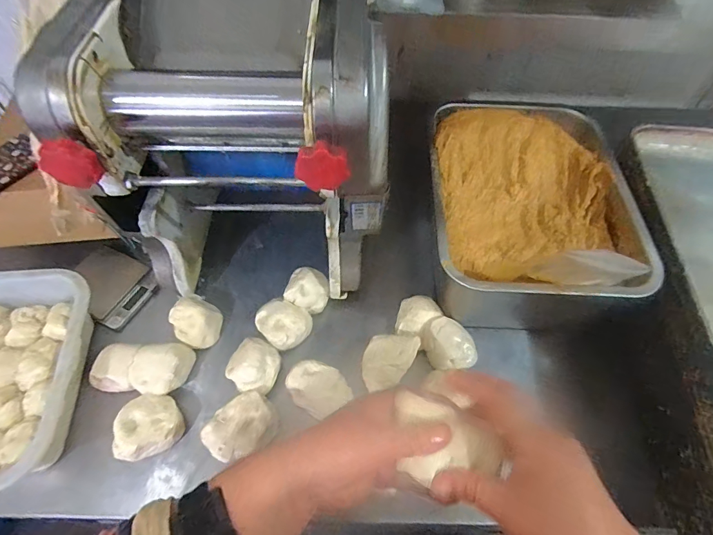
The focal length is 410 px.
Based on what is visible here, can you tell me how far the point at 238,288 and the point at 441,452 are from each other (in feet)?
1.420

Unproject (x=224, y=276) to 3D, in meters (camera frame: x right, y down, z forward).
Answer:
(-0.206, 0.015, 0.643)

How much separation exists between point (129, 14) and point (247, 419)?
0.449m

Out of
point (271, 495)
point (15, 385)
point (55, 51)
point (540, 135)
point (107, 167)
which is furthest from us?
point (540, 135)

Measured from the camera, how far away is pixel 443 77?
858 millimetres

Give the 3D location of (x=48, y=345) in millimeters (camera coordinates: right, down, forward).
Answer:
(-387, 97, 516)

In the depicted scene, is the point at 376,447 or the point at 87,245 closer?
the point at 376,447

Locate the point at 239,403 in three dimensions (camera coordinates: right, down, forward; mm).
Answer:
(-141, 164, 496)

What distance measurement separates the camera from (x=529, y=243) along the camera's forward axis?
0.563 m

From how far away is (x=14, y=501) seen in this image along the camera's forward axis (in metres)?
0.465

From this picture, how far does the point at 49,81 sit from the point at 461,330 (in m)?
0.502

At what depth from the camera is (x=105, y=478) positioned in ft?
1.718

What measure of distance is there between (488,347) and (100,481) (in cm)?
54.6

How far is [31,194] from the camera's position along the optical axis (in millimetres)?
637

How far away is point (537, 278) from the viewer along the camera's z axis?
0.477 m

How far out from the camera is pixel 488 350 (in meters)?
0.602

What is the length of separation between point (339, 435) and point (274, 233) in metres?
0.460

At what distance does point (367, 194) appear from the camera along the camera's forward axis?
410 mm

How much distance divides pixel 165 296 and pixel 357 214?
0.364 m

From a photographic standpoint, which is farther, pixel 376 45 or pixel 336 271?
pixel 336 271

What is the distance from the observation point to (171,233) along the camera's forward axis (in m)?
0.525

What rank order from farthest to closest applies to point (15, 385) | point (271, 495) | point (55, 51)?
point (15, 385) > point (55, 51) > point (271, 495)

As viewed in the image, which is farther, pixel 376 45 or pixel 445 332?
pixel 445 332
